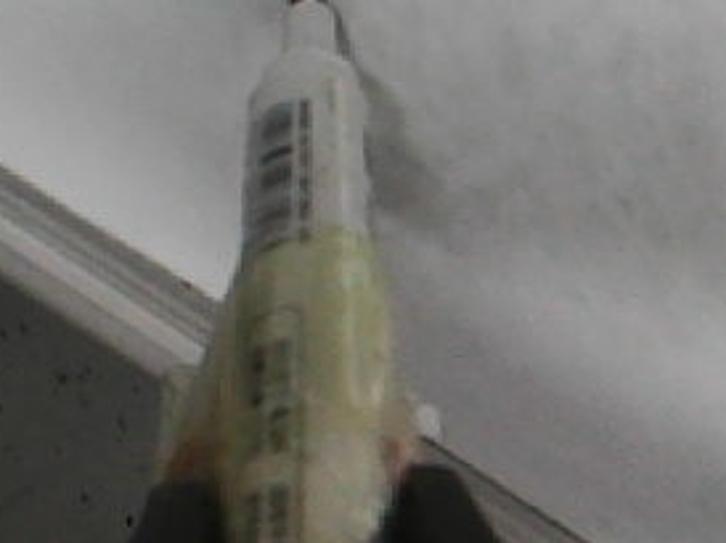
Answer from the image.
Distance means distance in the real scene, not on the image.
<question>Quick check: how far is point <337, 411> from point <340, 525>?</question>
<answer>1.2 centimetres</answer>
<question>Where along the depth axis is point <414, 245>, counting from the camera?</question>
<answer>18.6 centimetres</answer>
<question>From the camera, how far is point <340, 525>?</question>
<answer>10.5 centimetres</answer>
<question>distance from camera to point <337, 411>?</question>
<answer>11.4 centimetres</answer>
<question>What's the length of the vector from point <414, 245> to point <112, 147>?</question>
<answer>5.2 centimetres</answer>
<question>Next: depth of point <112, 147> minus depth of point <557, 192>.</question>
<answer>3.1 centimetres</answer>
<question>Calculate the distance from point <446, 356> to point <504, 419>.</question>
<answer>1.3 centimetres</answer>
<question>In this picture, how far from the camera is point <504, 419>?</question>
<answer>19.5 centimetres</answer>
